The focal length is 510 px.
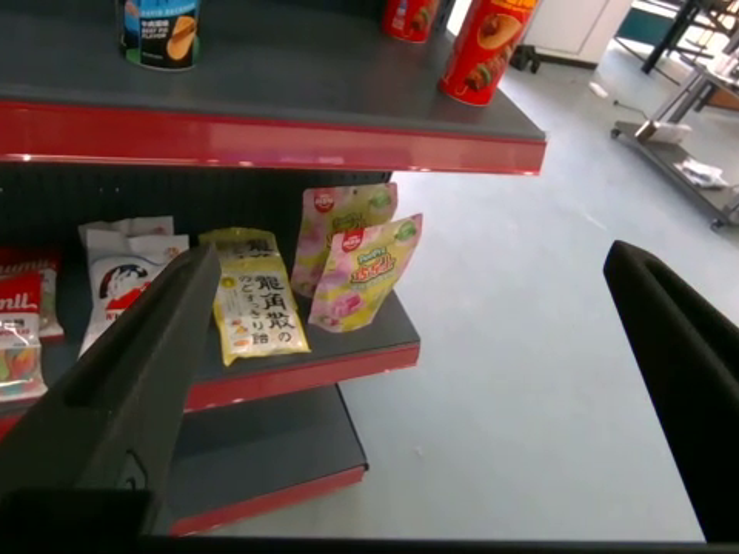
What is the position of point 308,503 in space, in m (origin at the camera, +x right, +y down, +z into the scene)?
(-0.143, 0.539, 1.194)

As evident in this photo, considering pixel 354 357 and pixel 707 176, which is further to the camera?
pixel 707 176

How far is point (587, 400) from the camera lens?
5.507ft

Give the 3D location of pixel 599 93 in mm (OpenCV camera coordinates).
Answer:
(1675, -1338, 3654)

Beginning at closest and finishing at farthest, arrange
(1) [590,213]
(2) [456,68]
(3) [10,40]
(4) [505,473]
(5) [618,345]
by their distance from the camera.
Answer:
(3) [10,40] < (2) [456,68] < (4) [505,473] < (5) [618,345] < (1) [590,213]

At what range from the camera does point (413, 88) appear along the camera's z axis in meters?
0.565

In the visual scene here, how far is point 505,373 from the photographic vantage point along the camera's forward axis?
165.5 cm

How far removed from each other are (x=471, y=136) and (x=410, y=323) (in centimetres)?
45.3

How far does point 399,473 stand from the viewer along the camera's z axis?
131.5 centimetres

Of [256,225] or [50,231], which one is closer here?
[50,231]

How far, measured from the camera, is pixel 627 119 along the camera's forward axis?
3.477 metres

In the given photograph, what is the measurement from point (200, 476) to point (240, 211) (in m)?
0.555

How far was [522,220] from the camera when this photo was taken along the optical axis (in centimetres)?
225.8

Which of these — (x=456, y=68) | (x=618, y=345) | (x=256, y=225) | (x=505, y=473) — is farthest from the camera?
(x=618, y=345)

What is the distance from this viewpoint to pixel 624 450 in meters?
1.587

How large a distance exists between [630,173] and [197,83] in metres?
3.022

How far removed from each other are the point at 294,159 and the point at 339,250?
0.275 meters

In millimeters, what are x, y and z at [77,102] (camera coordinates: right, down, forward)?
(-209, -126, 362)

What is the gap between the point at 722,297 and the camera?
7.701 feet

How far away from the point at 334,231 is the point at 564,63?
3751 mm

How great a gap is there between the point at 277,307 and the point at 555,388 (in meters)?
1.188

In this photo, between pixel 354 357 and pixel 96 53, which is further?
pixel 354 357

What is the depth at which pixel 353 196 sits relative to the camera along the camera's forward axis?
77.3 centimetres
